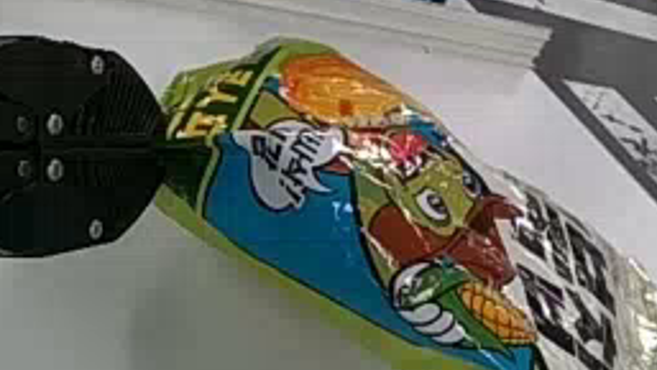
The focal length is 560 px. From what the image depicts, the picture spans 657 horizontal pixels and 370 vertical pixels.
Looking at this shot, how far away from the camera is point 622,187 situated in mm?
469

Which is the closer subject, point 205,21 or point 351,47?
point 205,21

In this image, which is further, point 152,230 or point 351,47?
point 351,47

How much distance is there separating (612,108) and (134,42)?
9.013ft

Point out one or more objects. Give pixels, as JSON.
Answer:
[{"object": "snack bag", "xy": [402, 233]}]

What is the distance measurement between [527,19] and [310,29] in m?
3.10

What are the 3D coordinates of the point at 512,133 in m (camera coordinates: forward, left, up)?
(0.467, -0.156, 0.044)

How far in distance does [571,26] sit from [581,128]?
10.770ft

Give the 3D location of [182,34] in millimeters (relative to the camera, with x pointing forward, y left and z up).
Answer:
(397, 106, 110)

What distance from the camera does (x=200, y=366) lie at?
0.749 ft

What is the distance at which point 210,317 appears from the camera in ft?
0.81

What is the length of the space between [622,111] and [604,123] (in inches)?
11.46

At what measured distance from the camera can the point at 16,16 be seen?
1.147 ft

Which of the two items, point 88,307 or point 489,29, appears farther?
point 489,29

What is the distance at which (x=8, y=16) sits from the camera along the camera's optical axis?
0.35 metres

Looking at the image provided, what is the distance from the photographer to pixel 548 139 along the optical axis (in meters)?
0.49

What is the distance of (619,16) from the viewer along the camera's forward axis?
4033 millimetres

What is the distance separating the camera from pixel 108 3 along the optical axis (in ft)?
1.29
